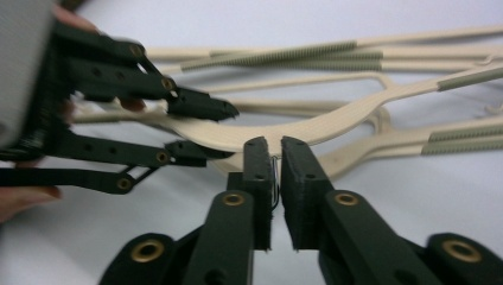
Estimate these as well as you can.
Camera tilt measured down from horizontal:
60 deg
